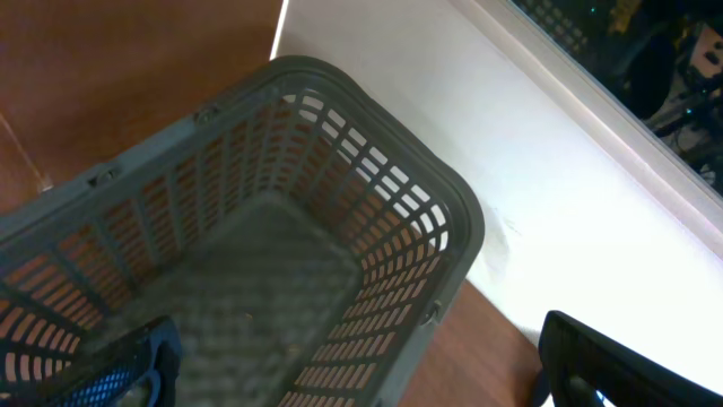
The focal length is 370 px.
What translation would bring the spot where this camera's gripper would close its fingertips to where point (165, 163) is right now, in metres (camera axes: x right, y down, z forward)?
(-0.176, -0.070, 0.231)

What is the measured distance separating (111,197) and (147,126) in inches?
11.60

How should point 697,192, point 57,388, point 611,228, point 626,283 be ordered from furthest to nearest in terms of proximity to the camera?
point 626,283
point 611,228
point 697,192
point 57,388

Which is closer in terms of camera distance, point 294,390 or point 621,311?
point 294,390

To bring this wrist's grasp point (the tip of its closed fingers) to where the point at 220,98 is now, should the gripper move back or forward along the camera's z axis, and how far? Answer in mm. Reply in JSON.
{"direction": "forward", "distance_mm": 257}

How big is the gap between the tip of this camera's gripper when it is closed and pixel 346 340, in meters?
0.37

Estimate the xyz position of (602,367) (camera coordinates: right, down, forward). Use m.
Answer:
(0.047, 0.032, 0.072)

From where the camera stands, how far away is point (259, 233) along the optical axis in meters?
0.57

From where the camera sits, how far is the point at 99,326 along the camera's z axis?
42.7cm

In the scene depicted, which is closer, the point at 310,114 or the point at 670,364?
the point at 310,114

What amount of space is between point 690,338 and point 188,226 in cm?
72.0

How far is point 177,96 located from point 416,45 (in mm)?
361

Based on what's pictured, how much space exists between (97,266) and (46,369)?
0.12m

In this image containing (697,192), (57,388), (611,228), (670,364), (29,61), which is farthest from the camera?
(670,364)

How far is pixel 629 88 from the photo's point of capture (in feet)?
6.66

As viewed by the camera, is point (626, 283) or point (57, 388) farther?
point (626, 283)

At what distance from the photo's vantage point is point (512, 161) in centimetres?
53.0

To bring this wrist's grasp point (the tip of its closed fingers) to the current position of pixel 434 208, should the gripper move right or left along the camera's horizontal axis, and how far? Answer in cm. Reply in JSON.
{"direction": "right", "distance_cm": 9.1}

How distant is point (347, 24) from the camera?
1.831 feet

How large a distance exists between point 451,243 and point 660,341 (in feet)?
1.42

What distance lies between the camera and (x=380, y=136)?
438mm

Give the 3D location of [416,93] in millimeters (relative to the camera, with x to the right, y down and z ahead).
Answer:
(81, -170, 560)

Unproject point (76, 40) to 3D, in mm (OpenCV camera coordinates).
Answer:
(-299, -171, 379)

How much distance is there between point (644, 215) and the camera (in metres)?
0.46

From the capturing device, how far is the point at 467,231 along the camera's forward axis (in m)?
0.40

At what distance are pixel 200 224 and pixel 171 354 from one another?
1.400 feet

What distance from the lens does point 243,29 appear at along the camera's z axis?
1.848 feet
